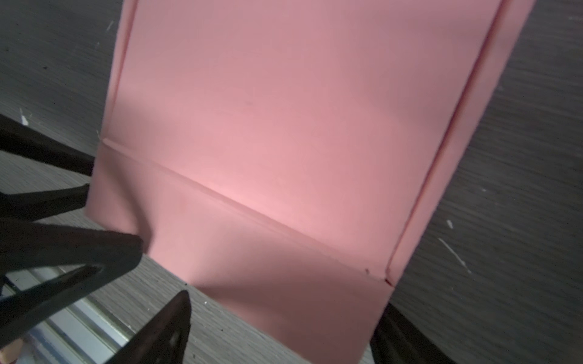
Need depth of the surface at x=509, y=230 from the camera. Roughly is fine.
9 cm or so.
Find out if the surface at x=46, y=226 is farther than 3 cm from the camera
Return a boolean.
True
Camera-to-surface at x=479, y=208 range? Roughly is fine.
10 cm, roughly.
Taking depth into account, what's the distance between the surface at x=46, y=226 and the surface at x=239, y=292? Roughly is fine.
The distance is about 7 cm.
At what distance from the camera does the surface at x=107, y=147 appear? Roughly is fine.
That's 10 cm.
What's the straight distance from the surface at x=264, y=141 over to the surface at x=107, y=147? Roughly is fine.
The distance is about 8 cm.
